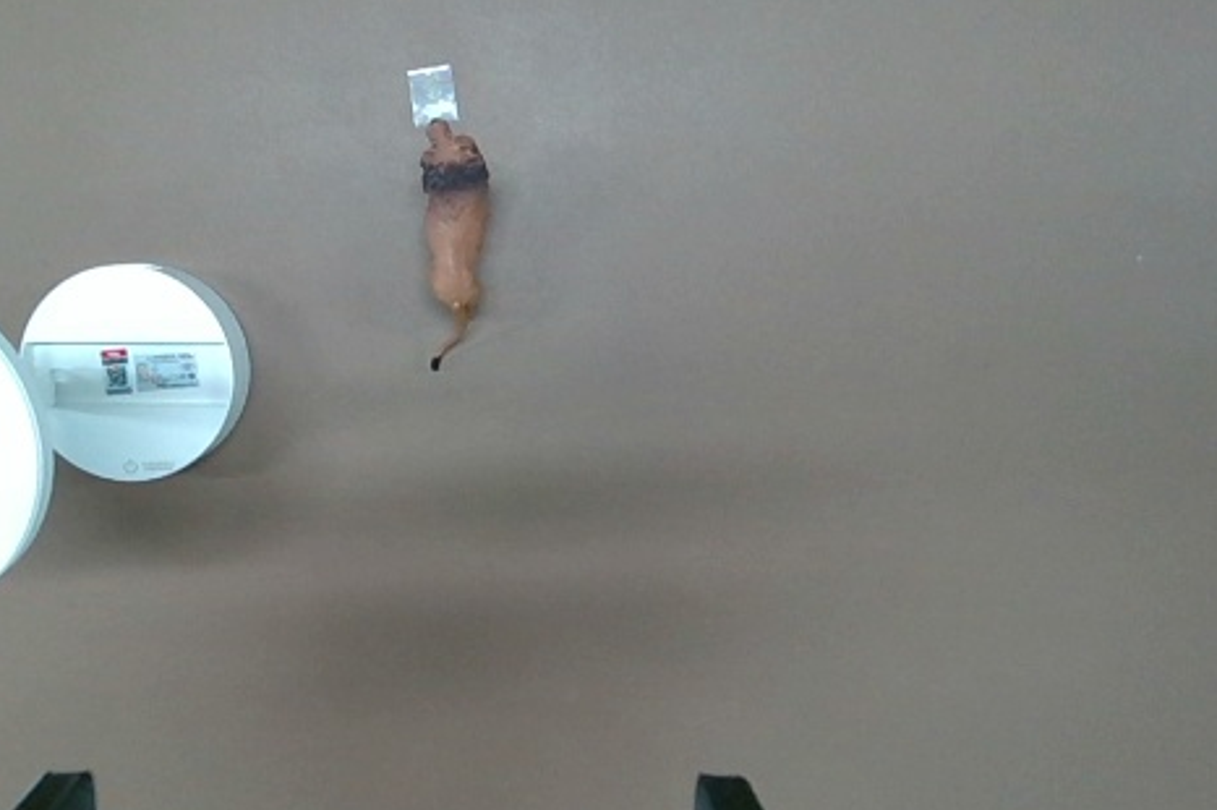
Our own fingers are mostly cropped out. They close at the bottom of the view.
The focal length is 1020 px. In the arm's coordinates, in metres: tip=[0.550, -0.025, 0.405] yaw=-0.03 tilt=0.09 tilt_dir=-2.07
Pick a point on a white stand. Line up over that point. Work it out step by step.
White stand: at (137, 374)
Going straight down, the gripper lands at: (475, 399)
Offset right in the picture ≈ -0.183 m
Offset up in the picture ≈ 0.022 m
Picture right, in the arm's axes = (cos(yaw), sin(yaw)) = (cos(-0.03), sin(-0.03)) = (1.000, -0.030)
Picture up, in the arm's axes = (-sin(yaw), cos(yaw)) = (0.030, 1.000)
Move = offset right * picture right + offset up * picture up = -0.183 * (1.000, -0.030) + 0.022 * (0.030, 1.000) = (-0.182, 0.027) m
Target = tip + move = (0.550, -0.025) + (-0.182, 0.027) = (0.368, 0.002) m
Length of the move = sqrt((-0.182)^2 + 0.027^2) = 0.184 m
Lined up before moving (within 0.02 m)? 0.184 >= 0.02, so no
